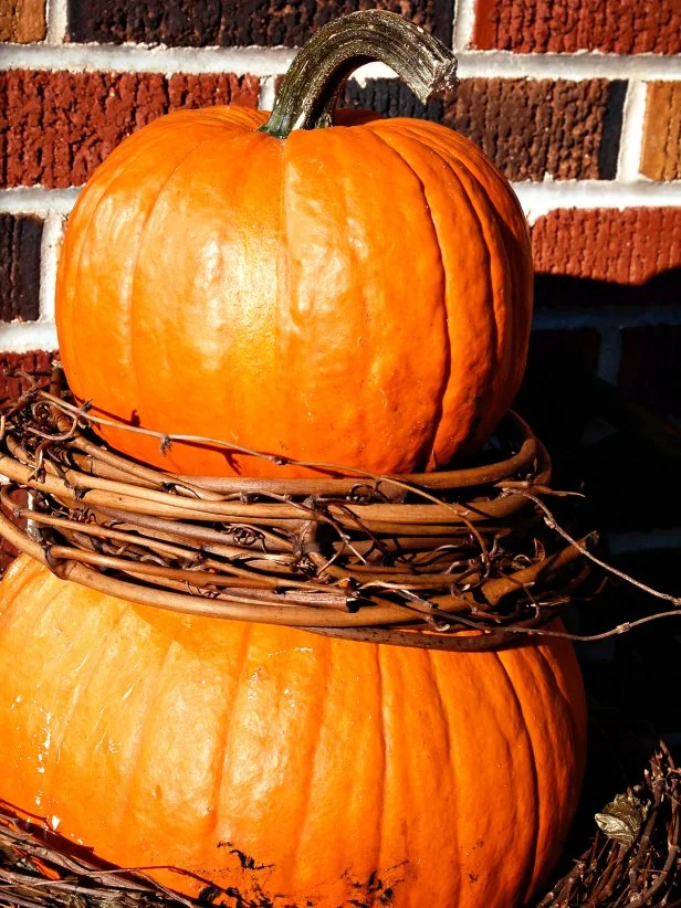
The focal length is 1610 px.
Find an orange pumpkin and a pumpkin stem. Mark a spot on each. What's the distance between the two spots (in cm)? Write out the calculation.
Orange pumpkin: pixel (299, 276), depth: about 84.4 cm
Pumpkin stem: pixel (351, 54), depth: about 89.0 cm
Offset across the image: about 13.0 cm
Depth offset = 89.0 - 84.4 = 4.6 cm
Total distance = sqrt(offset across the image^2 + depth offset^2) = sqrt(13.0^2 + 4.6^2) = 13.8 cm
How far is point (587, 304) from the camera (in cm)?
122.6
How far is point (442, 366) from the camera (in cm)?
86.9
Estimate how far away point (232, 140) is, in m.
0.889
